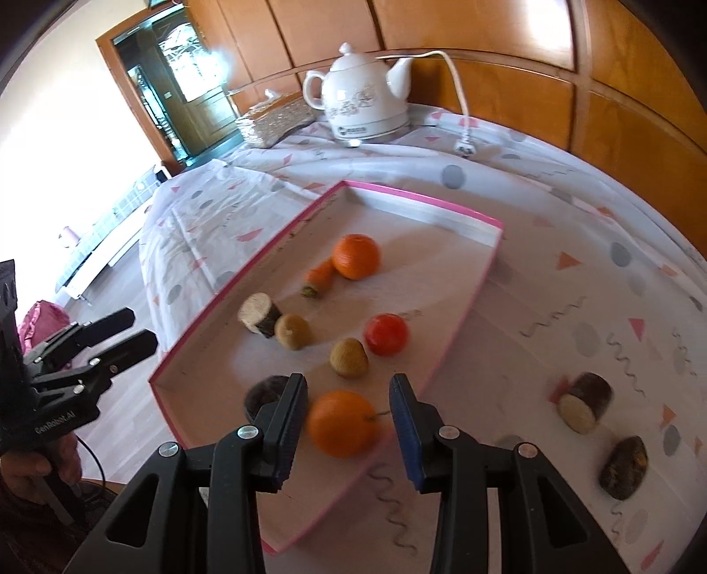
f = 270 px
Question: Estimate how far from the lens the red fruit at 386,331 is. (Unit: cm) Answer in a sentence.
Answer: The red fruit at 386,331 lies at roughly 17.9 cm from the camera.

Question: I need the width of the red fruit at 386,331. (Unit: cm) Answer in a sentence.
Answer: Width-wise, the red fruit at 386,331 comes in at 3.0 cm.

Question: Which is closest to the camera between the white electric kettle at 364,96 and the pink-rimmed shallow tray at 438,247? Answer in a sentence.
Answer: Looking at the white electric kettle at 364,96 and the pink-rimmed shallow tray at 438,247, the camera sits closer to the pink-rimmed shallow tray.

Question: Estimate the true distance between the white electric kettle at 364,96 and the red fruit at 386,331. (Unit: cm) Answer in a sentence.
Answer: The distance of the white electric kettle at 364,96 from the red fruit at 386,331 is about 39.2 cm.

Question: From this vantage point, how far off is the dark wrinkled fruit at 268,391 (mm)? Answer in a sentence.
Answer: In camera coordinates, the dark wrinkled fruit at 268,391 has a depth of 172 mm.

